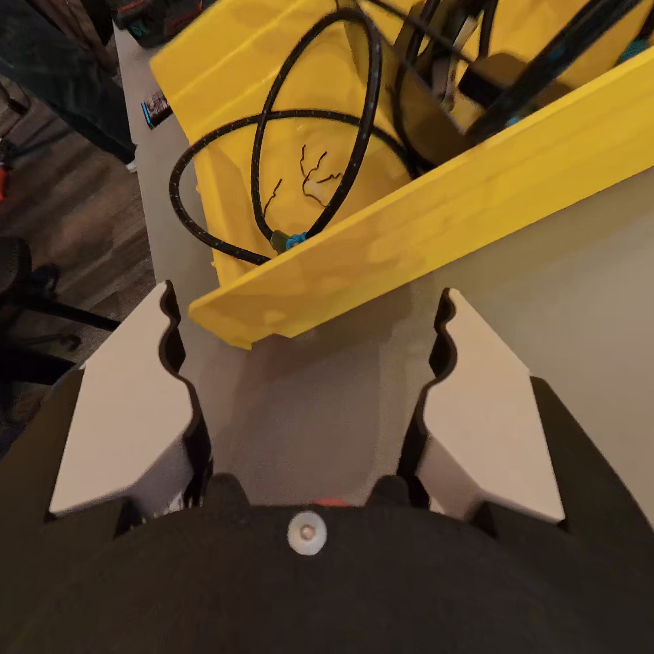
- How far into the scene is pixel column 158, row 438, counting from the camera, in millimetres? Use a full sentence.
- Along the camera's viewing axis, pixel column 158, row 438 is 66 mm out.
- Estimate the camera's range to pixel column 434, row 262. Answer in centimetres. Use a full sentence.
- The range from the camera to pixel column 434, row 262 is 18.8 cm.
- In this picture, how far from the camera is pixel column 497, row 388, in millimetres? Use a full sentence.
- The distance between the lens and pixel column 497, row 388 is 84 mm.
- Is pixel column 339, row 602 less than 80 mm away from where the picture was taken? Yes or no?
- yes
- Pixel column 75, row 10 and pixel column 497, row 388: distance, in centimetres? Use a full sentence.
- The real-world distance between pixel column 75, row 10 and pixel column 497, row 388 is approximately 210.1 cm.
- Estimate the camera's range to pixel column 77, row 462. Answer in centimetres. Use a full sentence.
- The camera is separated from pixel column 77, row 462 by 6.1 cm.
